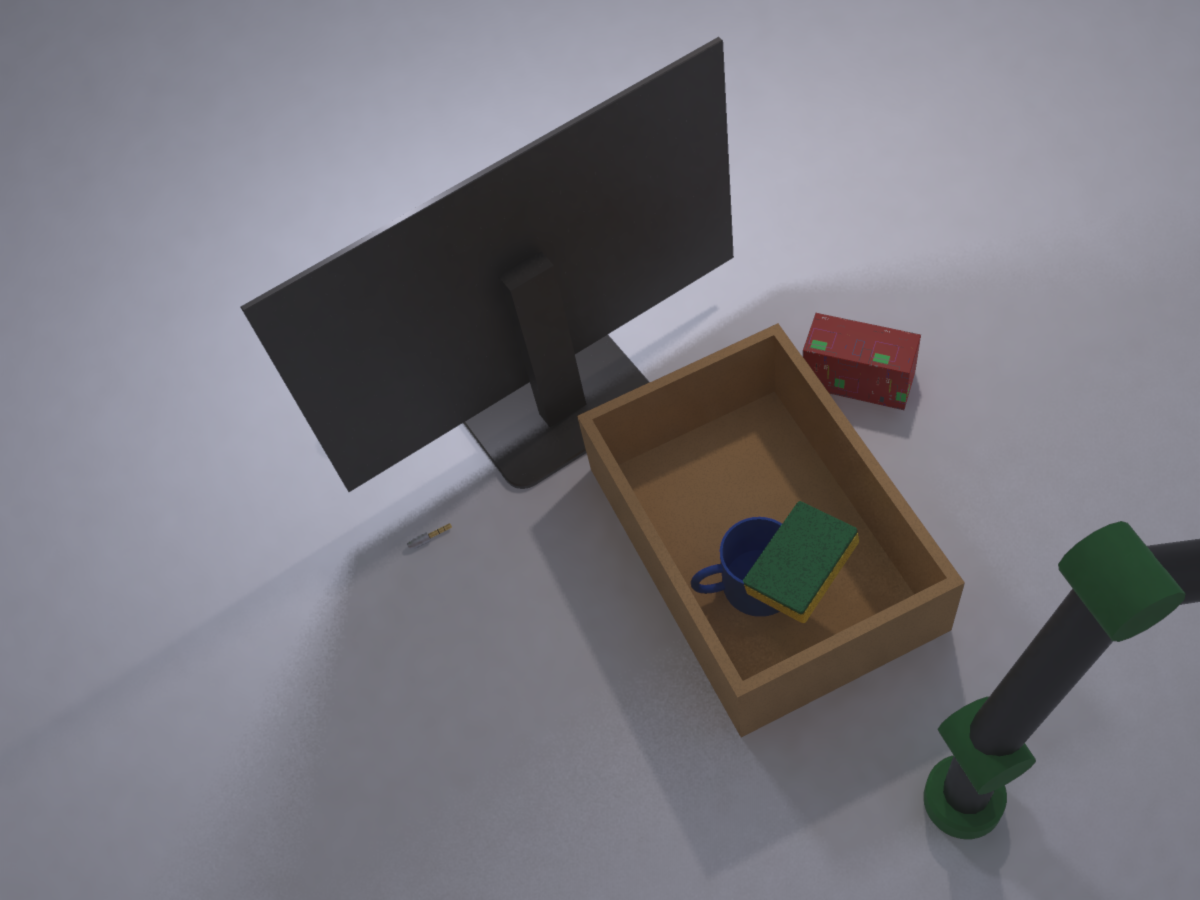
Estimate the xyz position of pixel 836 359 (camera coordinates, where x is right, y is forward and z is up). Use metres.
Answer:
(0.279, 1.496, 0.107)

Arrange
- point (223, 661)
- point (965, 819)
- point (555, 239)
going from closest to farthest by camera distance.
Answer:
1. point (965, 819)
2. point (555, 239)
3. point (223, 661)

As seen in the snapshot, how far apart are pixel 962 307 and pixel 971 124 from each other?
0.321m

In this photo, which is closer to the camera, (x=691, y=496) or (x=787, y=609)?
(x=787, y=609)

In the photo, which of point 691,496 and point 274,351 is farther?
point 691,496

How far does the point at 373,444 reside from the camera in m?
1.440

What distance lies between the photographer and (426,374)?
1406 millimetres

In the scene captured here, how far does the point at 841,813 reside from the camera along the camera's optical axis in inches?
50.96

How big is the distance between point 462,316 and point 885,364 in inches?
19.51

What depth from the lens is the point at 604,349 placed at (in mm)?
1626

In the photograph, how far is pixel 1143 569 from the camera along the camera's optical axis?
0.890 metres

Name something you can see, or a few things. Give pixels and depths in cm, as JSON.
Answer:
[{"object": "plug", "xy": [426, 537], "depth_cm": 151.1}, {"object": "box", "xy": [862, 360], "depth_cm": 148.7}]

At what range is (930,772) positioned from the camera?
127.4 cm

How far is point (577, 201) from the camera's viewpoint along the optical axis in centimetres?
134.8

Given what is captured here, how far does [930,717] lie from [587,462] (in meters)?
0.500

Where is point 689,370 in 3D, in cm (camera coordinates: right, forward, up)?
(10.3, 145.8, 9.1)

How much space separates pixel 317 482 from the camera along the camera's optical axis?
1.584m

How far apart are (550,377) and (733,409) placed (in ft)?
0.766
